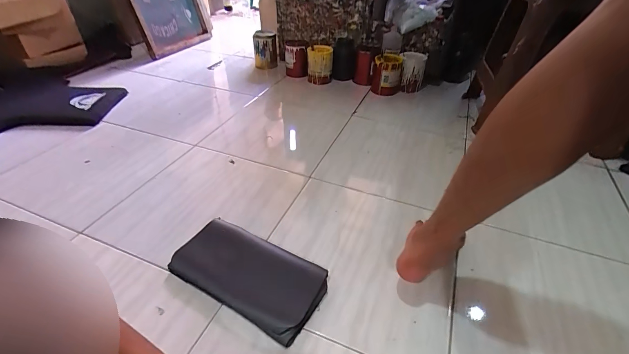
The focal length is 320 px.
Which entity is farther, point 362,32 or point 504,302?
point 362,32

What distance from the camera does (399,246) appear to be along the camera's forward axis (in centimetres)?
68.7

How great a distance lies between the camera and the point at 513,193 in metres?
0.403

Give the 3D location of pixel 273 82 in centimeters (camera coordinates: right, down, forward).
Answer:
(-20.7, -47.0, 159.4)

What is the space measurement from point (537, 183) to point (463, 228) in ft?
0.411

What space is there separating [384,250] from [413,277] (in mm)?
130

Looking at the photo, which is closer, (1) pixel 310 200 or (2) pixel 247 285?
(2) pixel 247 285

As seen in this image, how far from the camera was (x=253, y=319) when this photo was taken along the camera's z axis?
0.573 m

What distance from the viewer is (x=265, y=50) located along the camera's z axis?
162.7cm

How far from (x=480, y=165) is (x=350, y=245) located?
0.368m

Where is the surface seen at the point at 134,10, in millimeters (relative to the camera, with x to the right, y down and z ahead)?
(-956, -888, 1698)

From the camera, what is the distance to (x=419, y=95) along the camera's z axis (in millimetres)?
1360

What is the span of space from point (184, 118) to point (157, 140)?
0.628 ft

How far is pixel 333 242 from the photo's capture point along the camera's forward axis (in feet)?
2.335

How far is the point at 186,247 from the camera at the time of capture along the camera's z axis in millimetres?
682

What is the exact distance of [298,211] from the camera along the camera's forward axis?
2.644 feet

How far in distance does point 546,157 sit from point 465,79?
122.8 cm

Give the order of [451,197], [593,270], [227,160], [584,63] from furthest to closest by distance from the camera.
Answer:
[227,160] > [593,270] > [451,197] > [584,63]

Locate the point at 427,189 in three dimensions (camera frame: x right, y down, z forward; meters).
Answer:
(0.342, 0.038, 0.966)

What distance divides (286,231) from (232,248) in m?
0.125

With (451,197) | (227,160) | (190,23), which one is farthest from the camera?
(190,23)

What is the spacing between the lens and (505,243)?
728 millimetres

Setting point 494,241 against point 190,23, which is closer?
point 494,241
